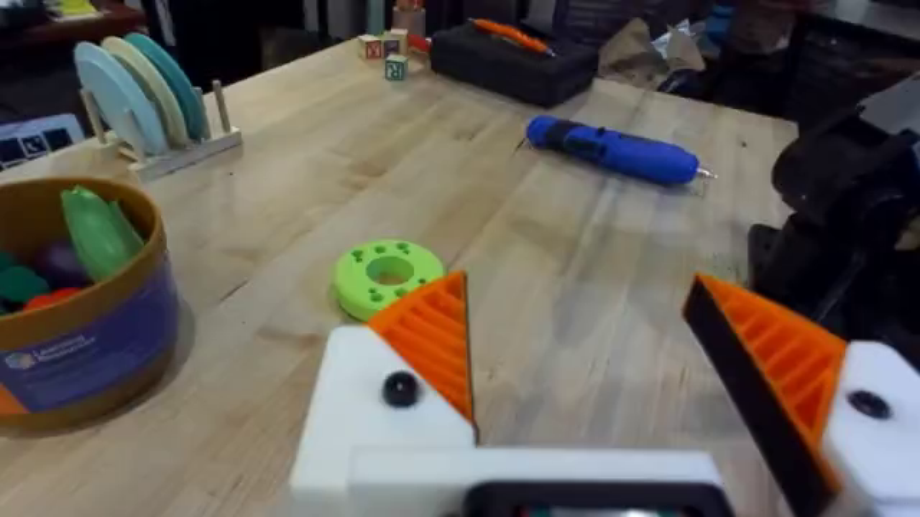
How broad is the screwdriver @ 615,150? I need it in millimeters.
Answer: 46 mm
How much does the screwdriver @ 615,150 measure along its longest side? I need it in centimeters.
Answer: 24.2 cm
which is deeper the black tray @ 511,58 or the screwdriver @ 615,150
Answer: The black tray
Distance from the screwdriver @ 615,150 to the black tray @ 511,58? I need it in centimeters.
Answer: 25.0 cm
